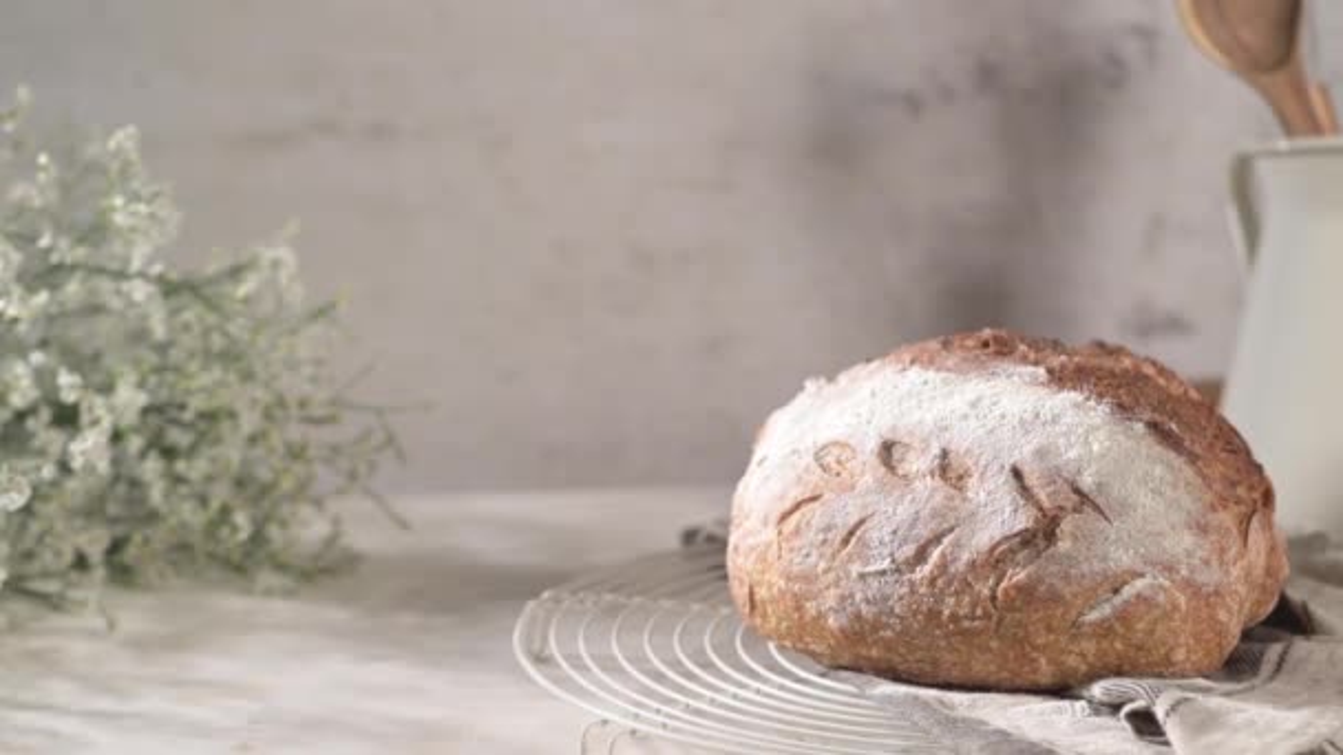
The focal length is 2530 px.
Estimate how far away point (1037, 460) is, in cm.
99.5
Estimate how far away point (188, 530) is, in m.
1.29
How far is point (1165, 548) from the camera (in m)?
0.98
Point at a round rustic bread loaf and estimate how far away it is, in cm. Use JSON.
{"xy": [1006, 517], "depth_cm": 97.8}
